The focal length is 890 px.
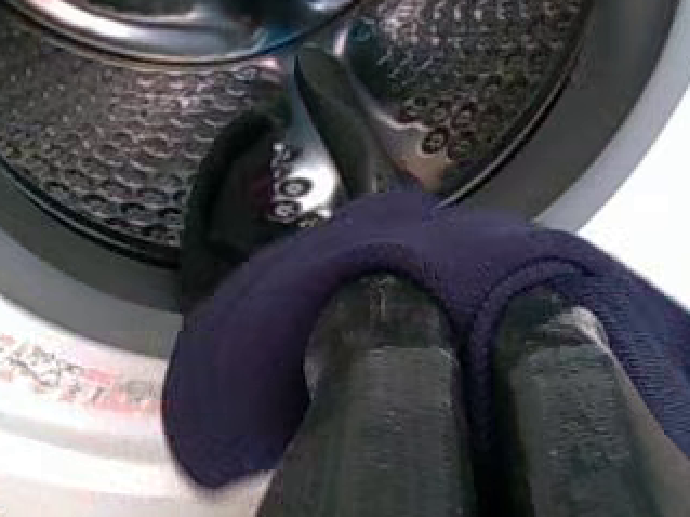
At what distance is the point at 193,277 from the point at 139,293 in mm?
37

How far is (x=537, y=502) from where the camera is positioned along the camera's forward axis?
60 millimetres

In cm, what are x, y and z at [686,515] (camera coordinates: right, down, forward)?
(2.4, 1.8, 5.9)

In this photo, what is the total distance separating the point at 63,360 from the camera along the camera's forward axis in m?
0.403

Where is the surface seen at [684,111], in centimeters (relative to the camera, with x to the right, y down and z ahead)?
(16.3, -7.1, 41.1)

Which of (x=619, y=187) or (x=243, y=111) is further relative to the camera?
(x=243, y=111)

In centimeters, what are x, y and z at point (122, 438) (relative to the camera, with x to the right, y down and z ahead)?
(-11.0, 8.9, 44.0)

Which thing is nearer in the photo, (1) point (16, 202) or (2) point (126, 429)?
(1) point (16, 202)

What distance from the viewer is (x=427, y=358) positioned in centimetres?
7.3

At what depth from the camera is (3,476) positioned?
42.6 cm

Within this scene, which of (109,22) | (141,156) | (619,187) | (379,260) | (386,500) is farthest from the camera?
(109,22)

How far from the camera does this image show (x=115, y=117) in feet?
1.961

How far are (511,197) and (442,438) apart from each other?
42.0 cm

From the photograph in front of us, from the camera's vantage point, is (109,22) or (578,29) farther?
(109,22)

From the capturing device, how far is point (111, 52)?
0.663m

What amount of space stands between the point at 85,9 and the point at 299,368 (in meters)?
0.622

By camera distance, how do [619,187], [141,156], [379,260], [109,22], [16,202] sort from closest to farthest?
1. [379,260]
2. [16,202]
3. [619,187]
4. [141,156]
5. [109,22]

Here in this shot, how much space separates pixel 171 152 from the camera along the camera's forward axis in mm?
591

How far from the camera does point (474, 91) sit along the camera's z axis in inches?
20.85

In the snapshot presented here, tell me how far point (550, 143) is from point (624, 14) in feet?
0.276

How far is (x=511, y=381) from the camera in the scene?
72mm

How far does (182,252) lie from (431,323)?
1.360ft

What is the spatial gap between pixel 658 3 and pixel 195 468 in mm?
338
